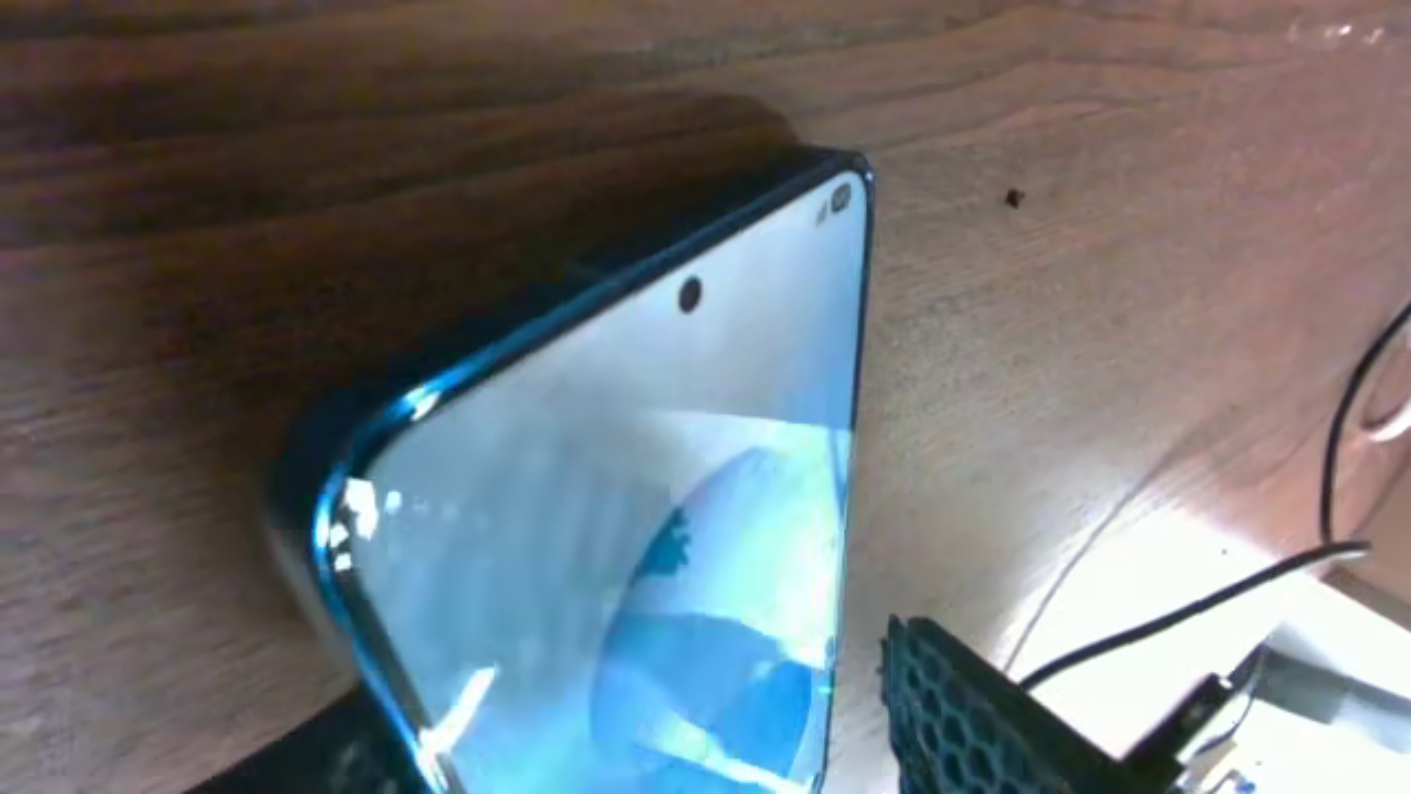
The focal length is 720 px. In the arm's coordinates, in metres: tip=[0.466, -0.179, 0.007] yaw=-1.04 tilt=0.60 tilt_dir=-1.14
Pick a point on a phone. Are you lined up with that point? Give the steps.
Phone: at (561, 499)
Where the gripper would land if lowered vertically: (694, 644)
Gap right in the picture ≈ -0.017 m
Gap up in the picture ≈ 0.033 m
Picture right, in the arm's axes = (cos(yaw), sin(yaw)) = (cos(-1.04), sin(-1.04)) = (0.506, -0.862)
Picture up, in the arm's axes = (-sin(yaw), cos(yaw)) = (0.862, 0.506)
Move = gap right × picture right + gap up × picture up = -0.017 × (0.506, -0.862) + 0.033 × (0.862, 0.506) = (0.020, 0.031) m
Goal = tip + move = (0.466, -0.179) + (0.020, 0.031) = (0.486, -0.148) m
Length of the move = √(0.020² + 0.031²) = 0.037 m
Lined up (within 0.02 m)? 0.037 ≥ 0.02, so no
